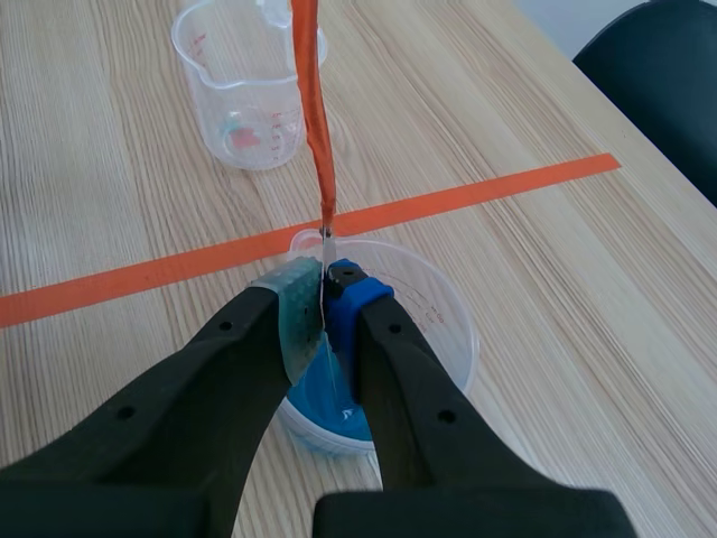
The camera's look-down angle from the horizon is 58 deg.
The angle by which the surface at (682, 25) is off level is 62 deg.
